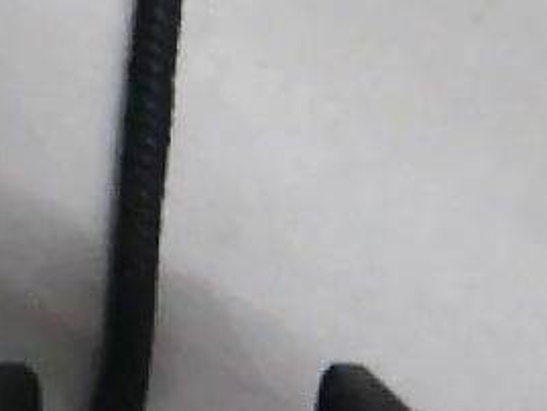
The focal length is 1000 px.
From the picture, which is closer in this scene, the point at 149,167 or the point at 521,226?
the point at 149,167

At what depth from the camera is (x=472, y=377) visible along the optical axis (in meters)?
0.171

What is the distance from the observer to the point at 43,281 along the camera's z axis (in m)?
0.144

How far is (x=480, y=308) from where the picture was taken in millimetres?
169

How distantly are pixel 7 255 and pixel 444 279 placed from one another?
7.0 cm

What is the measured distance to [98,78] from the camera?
0.143 metres

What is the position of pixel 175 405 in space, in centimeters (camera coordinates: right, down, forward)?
(-1.5, 3.1, 15.4)

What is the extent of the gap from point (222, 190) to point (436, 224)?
0.036m

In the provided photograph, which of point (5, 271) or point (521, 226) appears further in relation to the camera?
point (521, 226)

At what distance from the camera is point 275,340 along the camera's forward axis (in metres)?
0.158

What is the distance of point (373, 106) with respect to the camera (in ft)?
0.516

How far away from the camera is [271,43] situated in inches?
5.93

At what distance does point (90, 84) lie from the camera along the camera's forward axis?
0.142 m

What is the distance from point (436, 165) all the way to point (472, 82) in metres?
0.014

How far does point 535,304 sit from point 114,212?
0.073 m

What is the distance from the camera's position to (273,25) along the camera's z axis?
0.493 feet

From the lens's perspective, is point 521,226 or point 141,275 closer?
point 141,275

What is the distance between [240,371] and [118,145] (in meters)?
0.041

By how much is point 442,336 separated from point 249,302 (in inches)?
1.33

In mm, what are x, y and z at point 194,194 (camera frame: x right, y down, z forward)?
(-12, -2, 150)

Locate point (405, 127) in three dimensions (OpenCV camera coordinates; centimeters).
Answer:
(2.0, -1.2, 16.0)
